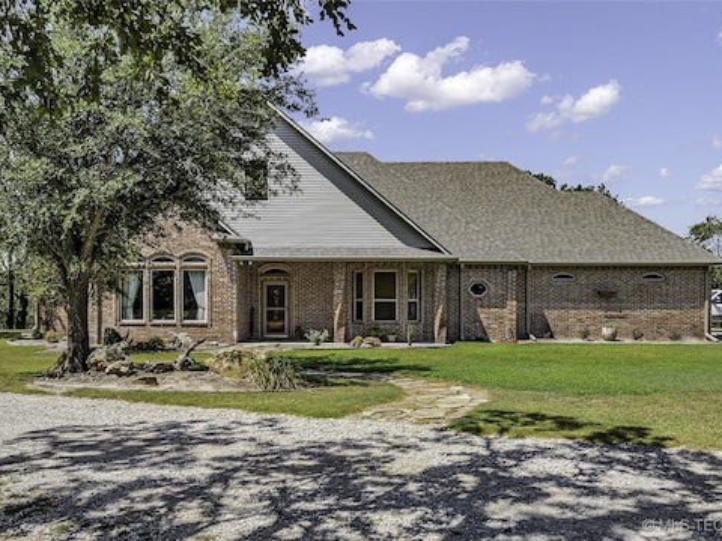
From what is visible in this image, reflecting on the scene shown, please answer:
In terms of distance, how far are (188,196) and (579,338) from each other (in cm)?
1692

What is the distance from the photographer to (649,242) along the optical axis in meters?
26.9

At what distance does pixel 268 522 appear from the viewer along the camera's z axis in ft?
18.5

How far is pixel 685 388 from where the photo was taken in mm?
12479

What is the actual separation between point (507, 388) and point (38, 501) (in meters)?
8.62

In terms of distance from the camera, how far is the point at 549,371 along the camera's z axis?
608 inches

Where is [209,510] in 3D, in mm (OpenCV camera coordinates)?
(-1286, 2046, 5980)

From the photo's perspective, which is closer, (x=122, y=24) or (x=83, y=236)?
(x=122, y=24)

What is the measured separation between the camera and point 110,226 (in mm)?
14965

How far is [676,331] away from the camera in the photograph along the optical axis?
1021 inches

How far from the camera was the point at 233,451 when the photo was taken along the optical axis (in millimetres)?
8111

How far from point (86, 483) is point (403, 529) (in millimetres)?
3334

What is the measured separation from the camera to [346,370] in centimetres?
1622

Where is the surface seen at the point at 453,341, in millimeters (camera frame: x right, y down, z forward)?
(3338, 2575, 24878)

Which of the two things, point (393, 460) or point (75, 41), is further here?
point (75, 41)

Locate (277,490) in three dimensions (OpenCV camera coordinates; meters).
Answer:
(-0.78, 2.06, 6.53)

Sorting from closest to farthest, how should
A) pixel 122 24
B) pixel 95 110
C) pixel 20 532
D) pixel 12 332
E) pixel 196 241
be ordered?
pixel 20 532 → pixel 122 24 → pixel 95 110 → pixel 196 241 → pixel 12 332

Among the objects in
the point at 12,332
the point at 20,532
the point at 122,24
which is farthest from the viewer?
the point at 12,332

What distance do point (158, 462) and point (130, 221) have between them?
341 inches

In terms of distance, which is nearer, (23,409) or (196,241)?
(23,409)

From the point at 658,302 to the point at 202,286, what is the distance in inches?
669

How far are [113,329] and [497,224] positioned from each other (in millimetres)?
15287

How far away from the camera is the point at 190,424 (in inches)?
386
